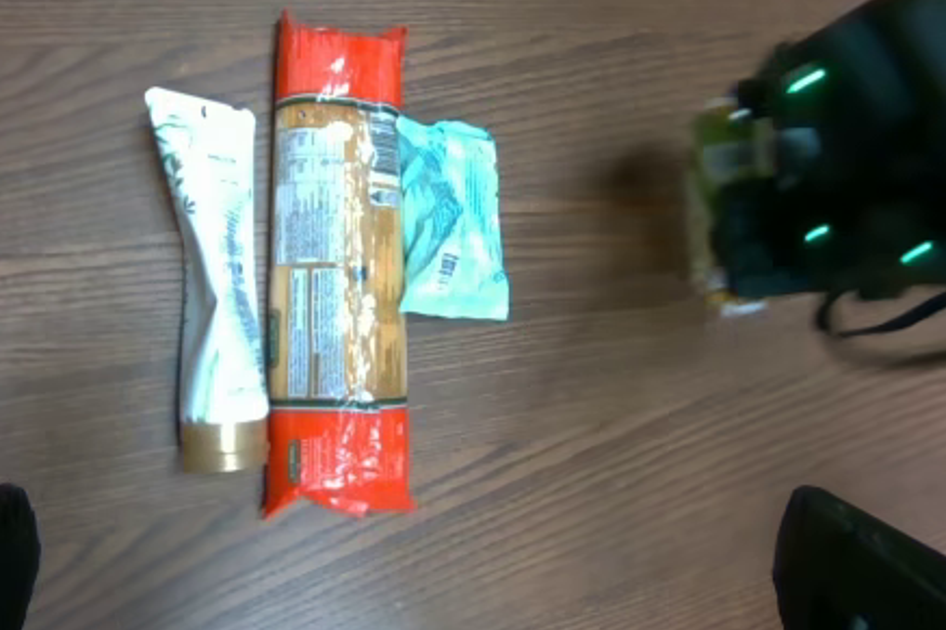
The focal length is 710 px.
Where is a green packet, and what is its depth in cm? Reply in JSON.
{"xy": [451, 234], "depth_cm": 43.8}
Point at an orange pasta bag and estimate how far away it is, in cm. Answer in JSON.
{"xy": [336, 325], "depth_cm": 40.6}
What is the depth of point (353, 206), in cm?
41.7
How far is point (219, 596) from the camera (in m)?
0.404
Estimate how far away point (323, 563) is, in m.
0.424
